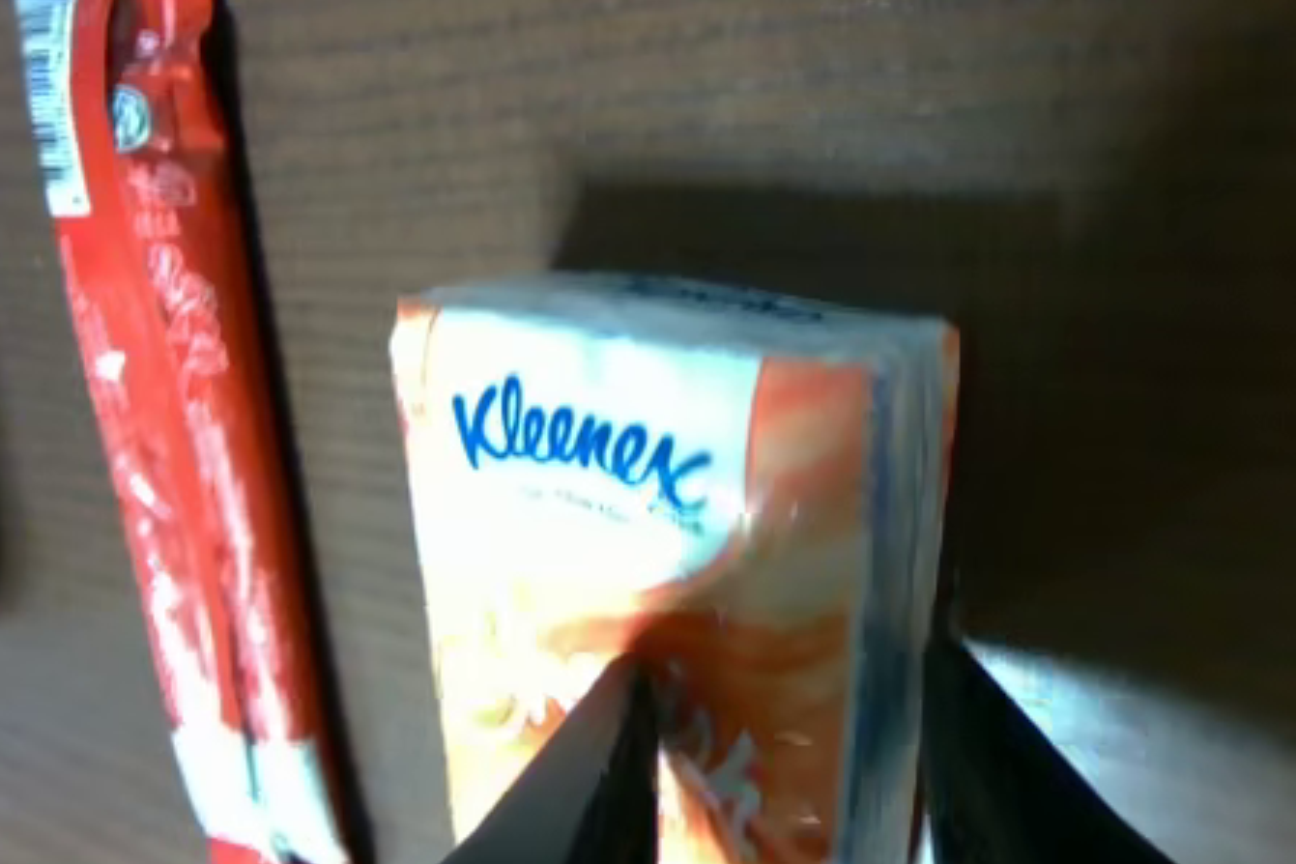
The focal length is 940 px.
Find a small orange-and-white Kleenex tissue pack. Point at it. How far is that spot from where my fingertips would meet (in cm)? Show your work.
Where the fingertips would meet: pixel (763, 726), depth: about 9.5 cm
Small orange-and-white Kleenex tissue pack: pixel (679, 433), depth: about 7.9 cm
Forward = object depth - fingertip depth = 7.9 - 9.5 = -1.6 cm
Right of the fingertips: about -0.7 cm
Down from the fingertips: about -3.0 cm
Straight-line distance = sqrt(forward^2 + right^2 + down^2) = sqrt((-1.6)^2 + (-0.7)^2 + (-3.0)^2) = 3.5 cm
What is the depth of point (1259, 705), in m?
0.093
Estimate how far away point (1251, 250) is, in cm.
8.4
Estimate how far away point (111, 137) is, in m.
0.122
